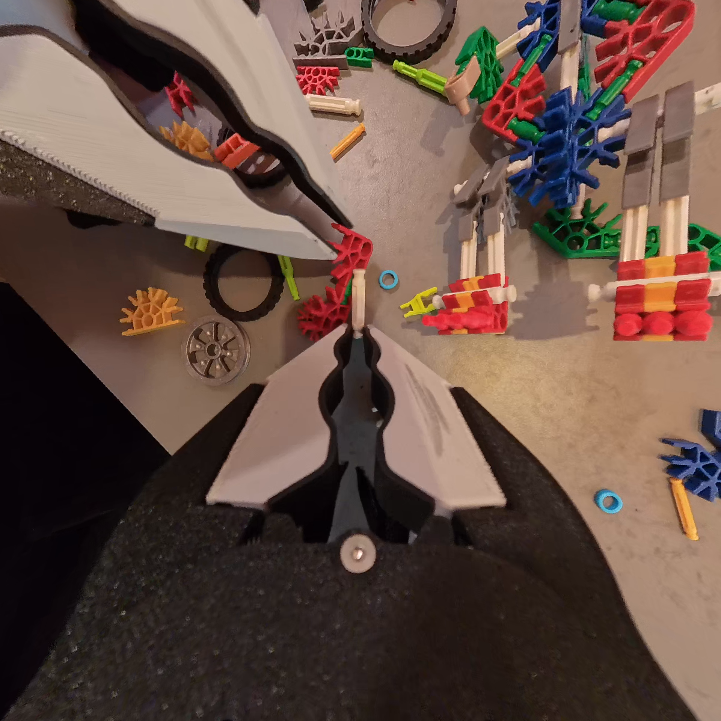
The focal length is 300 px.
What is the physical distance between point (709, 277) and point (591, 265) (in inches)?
2.43

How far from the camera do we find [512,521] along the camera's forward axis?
60 millimetres

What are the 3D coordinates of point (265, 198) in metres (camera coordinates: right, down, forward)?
(-0.052, -0.088, 0.165)

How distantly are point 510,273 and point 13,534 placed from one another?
28.1cm

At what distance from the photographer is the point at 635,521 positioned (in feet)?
0.443

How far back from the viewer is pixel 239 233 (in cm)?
10.2

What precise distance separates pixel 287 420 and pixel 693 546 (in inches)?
7.20

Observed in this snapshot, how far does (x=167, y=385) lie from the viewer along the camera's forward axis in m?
0.176

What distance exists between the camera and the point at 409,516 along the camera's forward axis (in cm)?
7.3

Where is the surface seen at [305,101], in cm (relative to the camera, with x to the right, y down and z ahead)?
(-1.8, -8.3, 9.7)

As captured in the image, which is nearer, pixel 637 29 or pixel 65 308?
pixel 637 29

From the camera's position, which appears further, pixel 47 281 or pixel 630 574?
pixel 47 281

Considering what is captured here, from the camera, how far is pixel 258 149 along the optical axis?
0.164m

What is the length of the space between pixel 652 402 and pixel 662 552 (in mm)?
66

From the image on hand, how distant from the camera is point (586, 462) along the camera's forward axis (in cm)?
13.9

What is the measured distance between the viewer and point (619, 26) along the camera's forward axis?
0.101 m

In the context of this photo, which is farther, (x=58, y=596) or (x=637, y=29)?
(x=58, y=596)

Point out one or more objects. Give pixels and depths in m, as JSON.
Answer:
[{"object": "orange connector", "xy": [150, 312], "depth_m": 0.171}, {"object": "short white rod", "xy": [358, 296], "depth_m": 0.145}, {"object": "red assembly", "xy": [351, 253], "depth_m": 0.137}]
